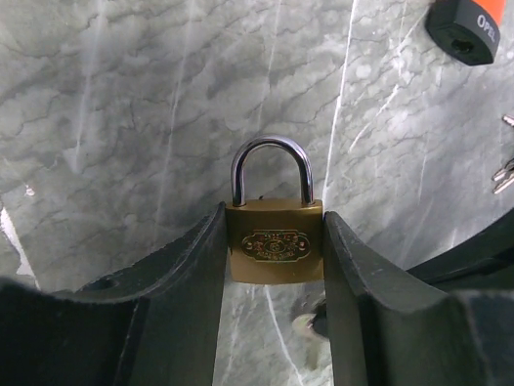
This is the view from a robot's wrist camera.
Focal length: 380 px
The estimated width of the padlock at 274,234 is 0.035 metres.
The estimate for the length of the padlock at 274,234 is 0.058 metres.
